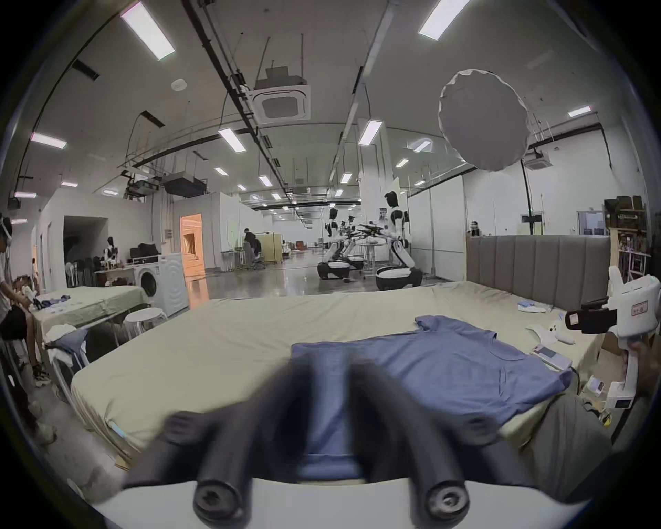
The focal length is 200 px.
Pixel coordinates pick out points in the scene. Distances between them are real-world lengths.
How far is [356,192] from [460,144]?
25.773 ft

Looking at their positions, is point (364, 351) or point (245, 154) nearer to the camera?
point (364, 351)

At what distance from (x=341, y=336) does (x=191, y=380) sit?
50.6 centimetres

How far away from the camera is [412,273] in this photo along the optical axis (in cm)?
275.7

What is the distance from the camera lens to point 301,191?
28.227 feet

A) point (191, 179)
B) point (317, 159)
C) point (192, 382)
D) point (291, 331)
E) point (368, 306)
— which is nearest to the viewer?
point (192, 382)

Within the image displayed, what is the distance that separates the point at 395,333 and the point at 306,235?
8.099m

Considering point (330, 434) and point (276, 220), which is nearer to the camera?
point (330, 434)

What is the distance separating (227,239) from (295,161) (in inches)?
185.82

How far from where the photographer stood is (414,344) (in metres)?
0.549

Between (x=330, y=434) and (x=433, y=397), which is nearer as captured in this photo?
(x=330, y=434)

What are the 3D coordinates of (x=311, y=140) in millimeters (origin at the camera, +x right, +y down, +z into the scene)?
(-809, -5105, 6945)

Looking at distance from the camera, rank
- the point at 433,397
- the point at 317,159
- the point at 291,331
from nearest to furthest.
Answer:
1. the point at 433,397
2. the point at 291,331
3. the point at 317,159

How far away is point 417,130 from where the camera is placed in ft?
20.508

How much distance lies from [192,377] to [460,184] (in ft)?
11.553

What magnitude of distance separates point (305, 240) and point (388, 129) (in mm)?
5945

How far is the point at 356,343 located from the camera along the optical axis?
60.5cm

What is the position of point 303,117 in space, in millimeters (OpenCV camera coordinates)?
(-531, -2844, 3036)

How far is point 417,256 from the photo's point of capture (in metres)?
4.264

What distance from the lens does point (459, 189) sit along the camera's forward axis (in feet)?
8.186

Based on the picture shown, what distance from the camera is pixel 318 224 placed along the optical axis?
27.950ft

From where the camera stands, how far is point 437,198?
10.505 feet

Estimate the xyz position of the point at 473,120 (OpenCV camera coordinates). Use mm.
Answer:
(1086, -1105, 939)
